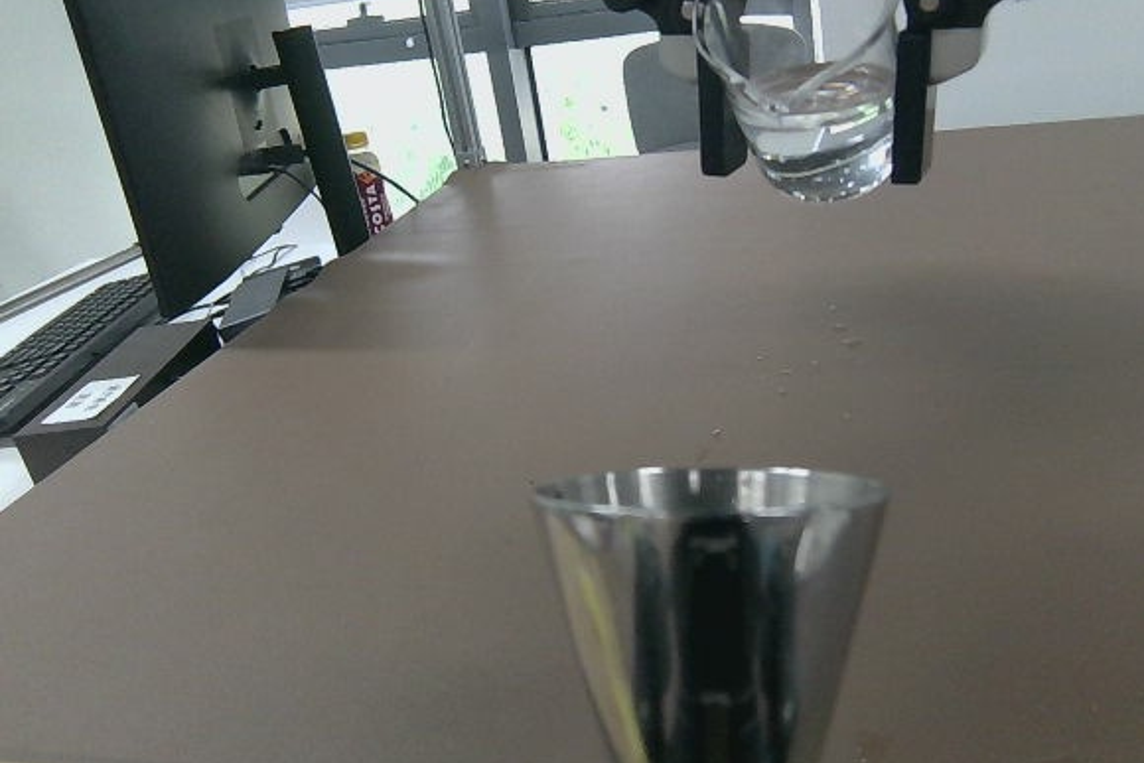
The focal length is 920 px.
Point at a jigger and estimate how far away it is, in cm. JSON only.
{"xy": [713, 584], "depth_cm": 11.3}
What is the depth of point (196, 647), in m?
0.437
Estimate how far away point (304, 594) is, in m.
0.464
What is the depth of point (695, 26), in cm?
25.6
